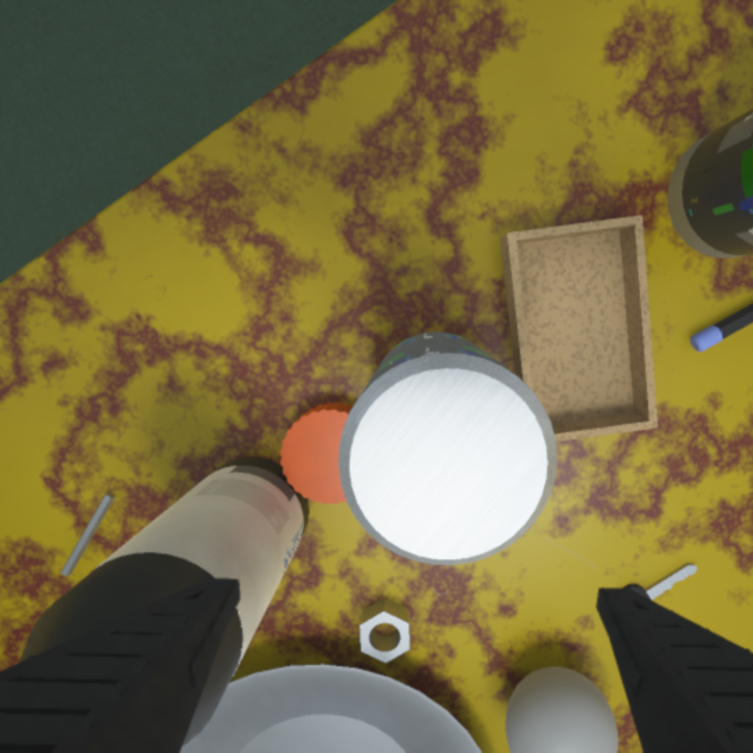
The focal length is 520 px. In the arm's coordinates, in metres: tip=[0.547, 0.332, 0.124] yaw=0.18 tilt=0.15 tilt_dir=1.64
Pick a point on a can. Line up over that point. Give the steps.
Can: pixel (446, 452)
Spot straight below the gripper: (419, 475)
Gap right in the image ≈ 0.008 m
Gap up in the image ≈ 0.008 m
Image right, in the arm's axes = (cos(yaw), sin(yaw)) = (cos(0.18), sin(0.18)) = (0.984, 0.179)
Image up, in the arm's axes = (-sin(yaw), cos(yaw)) = (-0.179, 0.984)
Move = gap right × image right + gap up × image up = 0.008 × (0.984, 0.179) + 0.008 × (-0.179, 0.984) = (0.006, 0.009) m
Goal = tip + move = (0.547, 0.332) + (0.006, 0.009) = (0.553, 0.341) m
Distance to move = √(0.006² + 0.009²) = 0.011 m
Lined up already (within 0.02 m)? 0.011 < 0.02, so yes
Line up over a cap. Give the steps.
Cap: pixel (315, 453)
Spot straight below the gripper: (419, 475)
Gap right in the image ≈ -0.050 m
Gap up in the image ≈ -0.024 m (as if seen from straight overhead; perspective puts the point's pixel above the landing spot)
Image right, in the arm's axes = (cos(yaw), sin(yaw)) = (cos(0.18), sin(0.18)) = (0.984, 0.179)
Image up, in the arm's axes = (-sin(yaw), cos(yaw)) = (-0.179, 0.984)
Move = gap right × image right + gap up × image up = -0.050 × (0.984, 0.179) + (-0.024) × (-0.179, 0.984) = (-0.045, -0.033) m
Goal = tip + move = (0.547, 0.332) + (-0.045, -0.033) = (0.502, 0.299) m
Distance to move = √((-0.045)² + (-0.033)²) = 0.056 m
Lined up already (within 0.02 m)? 0.056 ≥ 0.02, so no
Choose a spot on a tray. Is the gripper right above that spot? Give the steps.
Tray: pixel (583, 325)
Spot straight below the gripper: (419, 475)
Gap right in the image ≈ 0.083 m
Gap up in the image ≈ 0.042 m
Image right, in the arm's axes = (cos(yaw), sin(yaw)) = (cos(0.18), sin(0.18)) = (0.984, 0.179)
Image up, in the arm's axes = (-sin(yaw), cos(yaw)) = (-0.179, 0.984)
Move = gap right × image right + gap up × image up = 0.083 × (0.984, 0.179) + 0.042 × (-0.179, 0.984) = (0.074, 0.056) m
Goal = tip + move = (0.547, 0.332) + (0.074, 0.056) = (0.621, 0.388) m
Distance to move = √(0.074² + 0.056²) = 0.093 m
Lined up (within 0.02 m)? 0.093 ≥ 0.02, so no
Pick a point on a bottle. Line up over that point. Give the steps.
Bottle: pixel (187, 550)
Spot straight below the gripper: (419, 475)
Gap right in the image ≈ -0.077 m
Gap up in the image ≈ -0.035 m
Image right, in the arm's axes = (cos(yaw), sin(yaw)) = (cos(0.18), sin(0.18)) = (0.984, 0.179)
Image up, in the arm's axes = (-sin(yaw), cos(yaw)) = (-0.179, 0.984)
Move = gap right × image right + gap up × image up = -0.077 × (0.984, 0.179) + (-0.035) × (-0.179, 0.984) = (-0.070, -0.048) m
Goal = tip + move = (0.547, 0.332) + (-0.070, -0.048) = (0.477, 0.284) m
Distance to move = √((-0.070)² + (-0.048)²) = 0.085 m
Lined up already (within 0.02 m)? 0.085 ≥ 0.02, so no
